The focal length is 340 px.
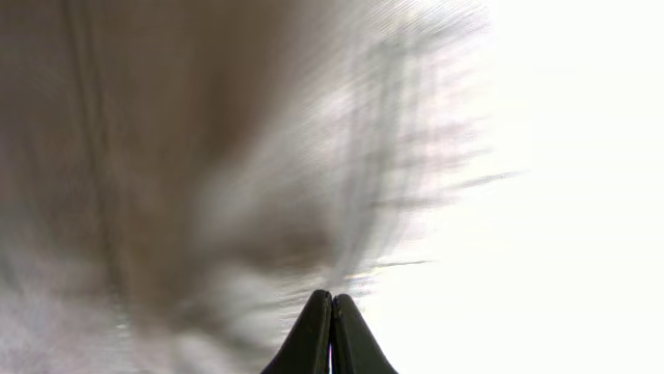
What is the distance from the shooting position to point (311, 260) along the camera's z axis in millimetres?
115

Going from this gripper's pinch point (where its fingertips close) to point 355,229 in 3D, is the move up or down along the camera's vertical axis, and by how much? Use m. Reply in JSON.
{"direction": "up", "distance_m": 0.020}

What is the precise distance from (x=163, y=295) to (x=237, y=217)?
0.040m

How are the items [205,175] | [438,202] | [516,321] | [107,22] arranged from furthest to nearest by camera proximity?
[516,321]
[438,202]
[205,175]
[107,22]

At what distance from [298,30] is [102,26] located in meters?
0.041

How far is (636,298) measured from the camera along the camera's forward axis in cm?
17.4

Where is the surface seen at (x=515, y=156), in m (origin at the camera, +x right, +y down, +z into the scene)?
(0.059, -0.010, 0.108)

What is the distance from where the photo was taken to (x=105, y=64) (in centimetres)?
7.3

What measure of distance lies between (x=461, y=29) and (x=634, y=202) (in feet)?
0.359

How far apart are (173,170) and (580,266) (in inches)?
6.63

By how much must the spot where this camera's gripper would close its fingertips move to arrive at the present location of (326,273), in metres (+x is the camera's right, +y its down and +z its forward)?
(-0.001, -0.003, 0.025)

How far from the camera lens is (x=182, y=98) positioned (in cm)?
8.0

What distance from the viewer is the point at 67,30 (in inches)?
2.72

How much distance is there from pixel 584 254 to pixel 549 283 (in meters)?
0.019

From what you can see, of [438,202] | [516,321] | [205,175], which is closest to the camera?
[205,175]

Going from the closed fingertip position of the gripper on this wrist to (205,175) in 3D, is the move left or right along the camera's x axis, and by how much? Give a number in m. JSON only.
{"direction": "left", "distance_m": 0.034}

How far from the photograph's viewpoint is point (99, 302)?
10.8 centimetres

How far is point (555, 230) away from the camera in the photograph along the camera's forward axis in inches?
5.20

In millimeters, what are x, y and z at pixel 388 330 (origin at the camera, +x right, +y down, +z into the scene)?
(24, 62, 147)

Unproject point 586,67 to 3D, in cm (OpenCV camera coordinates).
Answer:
(7.3, -3.5, 9.6)

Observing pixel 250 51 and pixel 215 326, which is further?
pixel 215 326

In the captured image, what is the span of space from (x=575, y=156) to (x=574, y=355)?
151 millimetres

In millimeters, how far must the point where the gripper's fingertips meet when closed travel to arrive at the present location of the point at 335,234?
25

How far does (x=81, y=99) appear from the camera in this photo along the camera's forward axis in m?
0.076

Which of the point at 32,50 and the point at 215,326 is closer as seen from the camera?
the point at 32,50

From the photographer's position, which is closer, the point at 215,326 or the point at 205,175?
the point at 205,175

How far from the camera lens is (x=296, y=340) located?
6.5 cm
